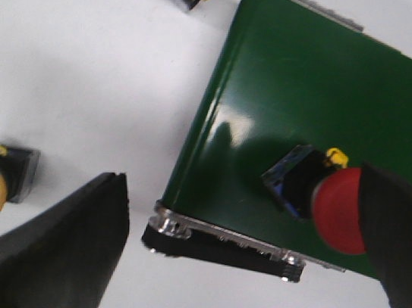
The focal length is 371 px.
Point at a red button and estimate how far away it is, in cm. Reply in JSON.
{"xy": [334, 198], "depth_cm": 15.9}
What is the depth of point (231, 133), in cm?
22.5
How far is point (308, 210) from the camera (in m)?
0.196
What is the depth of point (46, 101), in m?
0.267
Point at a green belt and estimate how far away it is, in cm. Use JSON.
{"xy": [334, 89], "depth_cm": 24.0}
